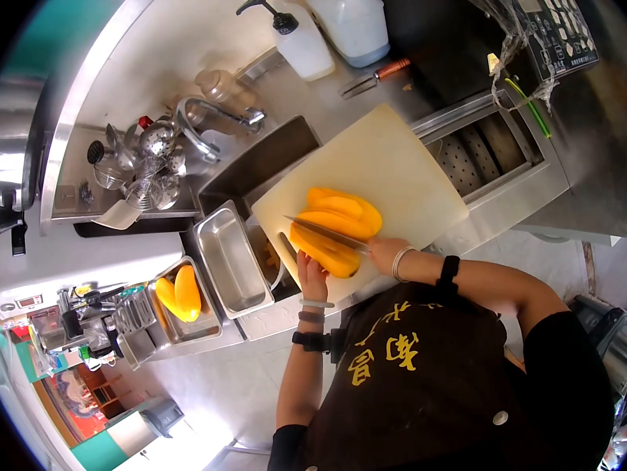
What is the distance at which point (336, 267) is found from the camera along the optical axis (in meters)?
0.438

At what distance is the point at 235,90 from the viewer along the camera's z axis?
600mm

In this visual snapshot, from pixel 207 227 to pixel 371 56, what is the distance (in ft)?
1.992

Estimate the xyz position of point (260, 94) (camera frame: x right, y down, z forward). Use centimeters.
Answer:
(-15.7, -39.7, 58.6)

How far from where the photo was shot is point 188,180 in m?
0.650

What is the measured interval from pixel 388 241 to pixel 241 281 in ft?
1.356

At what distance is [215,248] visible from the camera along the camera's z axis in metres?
0.615

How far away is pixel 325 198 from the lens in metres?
0.477

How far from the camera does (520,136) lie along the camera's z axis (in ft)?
1.298

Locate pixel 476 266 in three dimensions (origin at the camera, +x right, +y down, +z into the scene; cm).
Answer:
(23.4, 4.5, 28.7)

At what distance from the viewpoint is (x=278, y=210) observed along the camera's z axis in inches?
21.55

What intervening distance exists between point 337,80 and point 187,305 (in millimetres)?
757

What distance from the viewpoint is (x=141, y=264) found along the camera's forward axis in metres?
0.964

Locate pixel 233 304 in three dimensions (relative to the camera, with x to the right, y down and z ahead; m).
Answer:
(-0.211, 0.180, 0.589)

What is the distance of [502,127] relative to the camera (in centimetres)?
44.7

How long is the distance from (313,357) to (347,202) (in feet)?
0.971

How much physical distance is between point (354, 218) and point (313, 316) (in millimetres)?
201

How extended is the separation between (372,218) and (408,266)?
0.121 m
